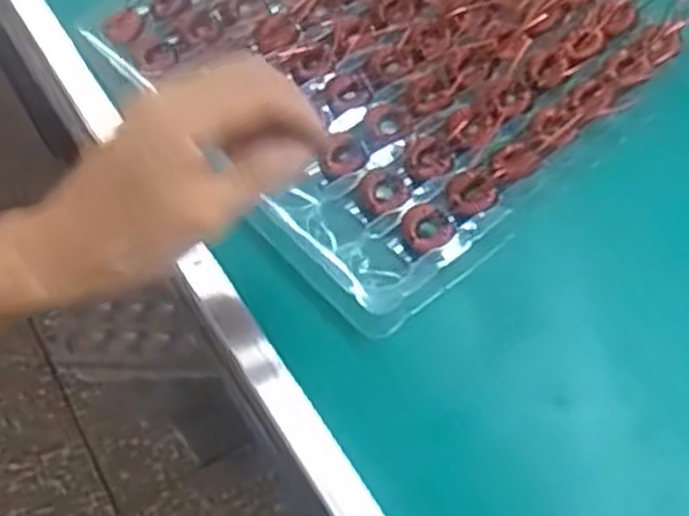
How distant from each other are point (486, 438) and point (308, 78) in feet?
0.775

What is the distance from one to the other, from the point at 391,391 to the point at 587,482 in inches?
3.96

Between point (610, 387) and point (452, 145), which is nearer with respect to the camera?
point (610, 387)

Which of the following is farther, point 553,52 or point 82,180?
point 553,52

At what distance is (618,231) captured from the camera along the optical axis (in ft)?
1.447

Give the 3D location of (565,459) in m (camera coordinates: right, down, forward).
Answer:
(0.105, 0.094, 0.383)

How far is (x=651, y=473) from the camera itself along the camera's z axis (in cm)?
37.8

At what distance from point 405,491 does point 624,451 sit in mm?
104

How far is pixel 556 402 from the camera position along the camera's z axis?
15.62 inches

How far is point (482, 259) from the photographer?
433 mm

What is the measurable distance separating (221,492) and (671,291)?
0.792 meters

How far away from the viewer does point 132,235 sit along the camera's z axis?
0.335 metres

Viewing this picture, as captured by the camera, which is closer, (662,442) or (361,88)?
(662,442)

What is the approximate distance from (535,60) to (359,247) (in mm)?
163

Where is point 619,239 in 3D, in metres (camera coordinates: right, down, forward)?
(0.152, -0.010, 0.440)

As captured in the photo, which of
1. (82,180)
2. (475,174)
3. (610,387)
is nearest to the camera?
(82,180)

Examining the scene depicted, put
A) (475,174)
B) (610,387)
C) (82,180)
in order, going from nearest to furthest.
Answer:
(82,180), (610,387), (475,174)

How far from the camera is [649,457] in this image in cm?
38.2

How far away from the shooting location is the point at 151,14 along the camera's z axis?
0.526m

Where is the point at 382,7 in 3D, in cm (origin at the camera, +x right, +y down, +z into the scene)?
(2.6, -15.9, 51.5)

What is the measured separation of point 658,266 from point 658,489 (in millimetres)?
120

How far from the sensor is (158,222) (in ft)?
1.115

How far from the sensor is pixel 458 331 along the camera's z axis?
0.418 m
